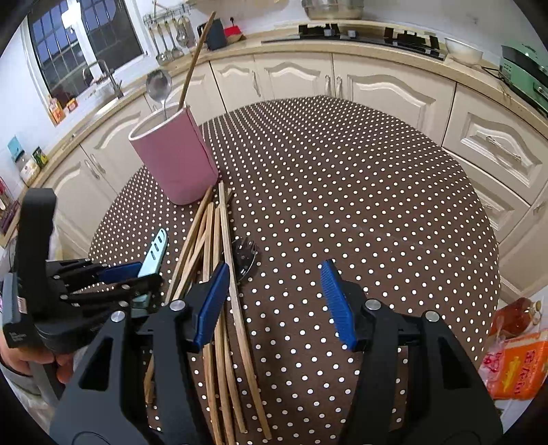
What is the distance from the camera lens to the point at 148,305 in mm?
155

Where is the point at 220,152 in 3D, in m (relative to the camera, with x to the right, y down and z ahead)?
(-0.085, -0.090, 0.309)

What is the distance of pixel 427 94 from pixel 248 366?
2.229 feet

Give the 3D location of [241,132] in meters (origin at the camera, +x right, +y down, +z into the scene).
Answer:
(-0.056, -0.131, 0.334)

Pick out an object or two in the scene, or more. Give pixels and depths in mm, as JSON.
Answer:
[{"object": "steel ladle", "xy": [158, 85], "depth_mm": 202}]

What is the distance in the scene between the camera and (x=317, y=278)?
0.538ft

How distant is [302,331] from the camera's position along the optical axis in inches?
5.47

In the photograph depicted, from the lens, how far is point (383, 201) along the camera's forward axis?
0.197 m

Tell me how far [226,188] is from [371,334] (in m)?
0.224

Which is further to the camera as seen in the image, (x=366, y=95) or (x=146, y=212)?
(x=366, y=95)

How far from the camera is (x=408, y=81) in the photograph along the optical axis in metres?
0.422

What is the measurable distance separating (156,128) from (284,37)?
93.1 centimetres

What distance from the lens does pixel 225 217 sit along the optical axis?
0.663 feet

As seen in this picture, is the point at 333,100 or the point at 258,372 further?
the point at 333,100

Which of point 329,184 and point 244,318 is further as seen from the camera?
point 329,184

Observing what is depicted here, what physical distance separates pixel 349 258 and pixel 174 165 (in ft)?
0.653

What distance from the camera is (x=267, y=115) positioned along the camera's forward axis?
359mm

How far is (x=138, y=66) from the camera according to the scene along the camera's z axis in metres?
1.042
